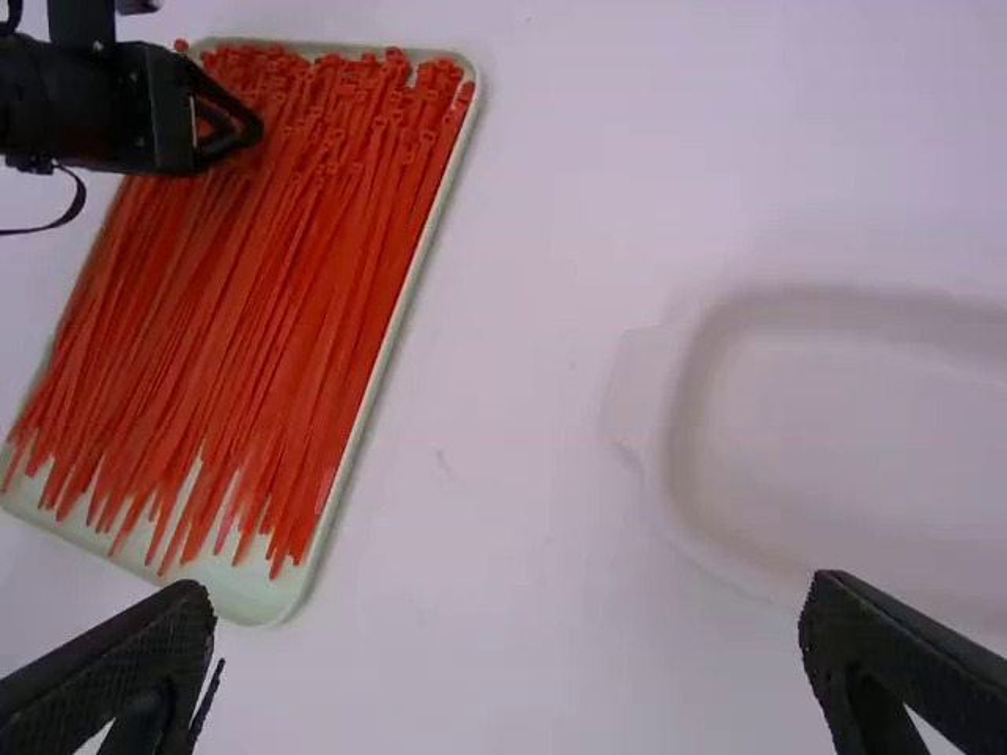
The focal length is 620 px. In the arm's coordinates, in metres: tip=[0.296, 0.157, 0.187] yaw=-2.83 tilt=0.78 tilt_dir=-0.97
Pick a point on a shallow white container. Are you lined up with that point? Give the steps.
Shallow white container: pixel (834, 442)
Going straight down, the gripper lands at: (638, 580)
Offset right in the picture ≈ 0.096 m
Offset up in the picture ≈ 0.062 m
Picture right, in the arm's axes = (cos(yaw), sin(yaw)) = (cos(-2.83), sin(-2.83)) = (-0.952, -0.307)
Picture up, in the arm's axes = (-sin(yaw), cos(yaw)) = (0.307, -0.952)
Move = offset right · picture right + offset up · picture up = 0.096 · (-0.952, -0.307) + 0.062 · (0.307, -0.952) = (-0.072, -0.088) m
Goal = tip + move = (0.296, 0.157) + (-0.072, -0.088) = (0.224, 0.069) m
Distance to move = √((-0.072)² + (-0.088)²) = 0.114 m
Lined up (within 0.02 m)? 0.114 ≥ 0.02, so no
